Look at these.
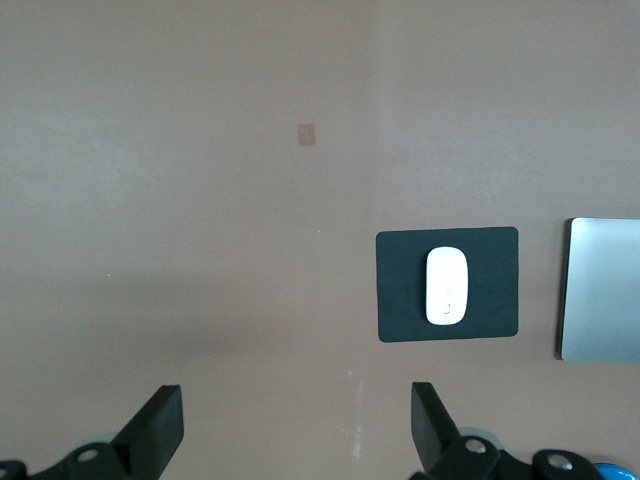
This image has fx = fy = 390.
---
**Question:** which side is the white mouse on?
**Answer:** right

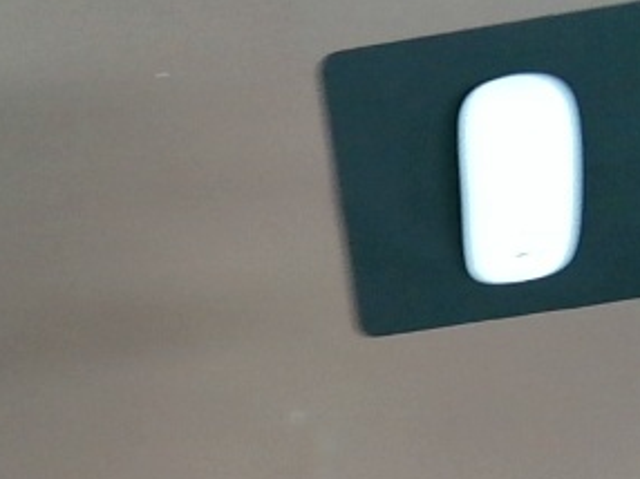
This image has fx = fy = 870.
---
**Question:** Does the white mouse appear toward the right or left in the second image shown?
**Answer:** right

